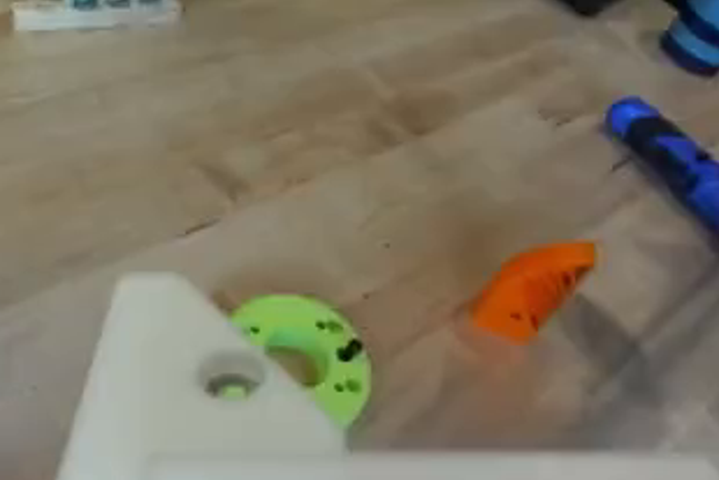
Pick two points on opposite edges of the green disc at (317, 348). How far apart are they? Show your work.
True size ≈ 8.1 cm
Opposite edges: (264, 298), (368, 396)
Size in pixels = √((368 − 264)² + (396 − 298)²) = 143 px
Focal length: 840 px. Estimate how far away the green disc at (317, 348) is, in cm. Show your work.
Depth = focal length × true size / size in pixels = 840 × 8.1 / 143 = 47.6 cm
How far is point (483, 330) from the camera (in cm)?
55.0
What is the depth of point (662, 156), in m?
0.731
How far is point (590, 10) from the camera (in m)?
0.916
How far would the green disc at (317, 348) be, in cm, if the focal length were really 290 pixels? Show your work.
Depth = focal length × true size / size in pixels = 290 × 8.1 / 143 = 16.4 cm
